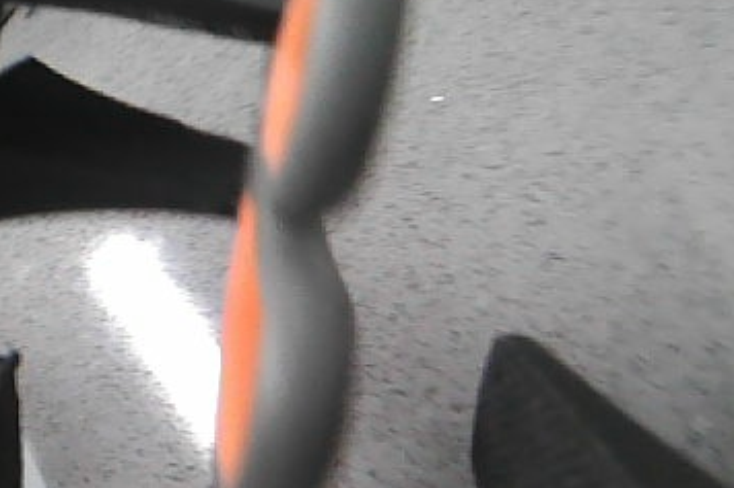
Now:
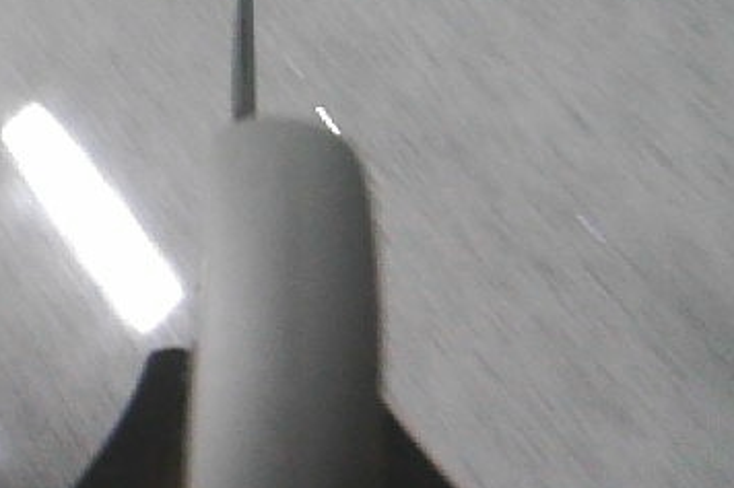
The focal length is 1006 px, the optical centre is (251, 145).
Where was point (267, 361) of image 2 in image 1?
moved
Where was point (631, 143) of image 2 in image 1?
out of view
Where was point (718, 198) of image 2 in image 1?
out of view
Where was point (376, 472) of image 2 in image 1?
on the gripper
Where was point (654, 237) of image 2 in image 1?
out of view
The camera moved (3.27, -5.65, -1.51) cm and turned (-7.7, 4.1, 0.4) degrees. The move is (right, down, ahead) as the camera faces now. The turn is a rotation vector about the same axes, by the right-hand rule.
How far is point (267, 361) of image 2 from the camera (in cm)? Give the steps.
In image 1: it moved, so can't triangulate
Estimated depth ≈ 6.2 cm
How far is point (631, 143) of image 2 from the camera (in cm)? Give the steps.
In image 1: out of view, so can't triangulate
Estimated depth ≈ 39.6 cm
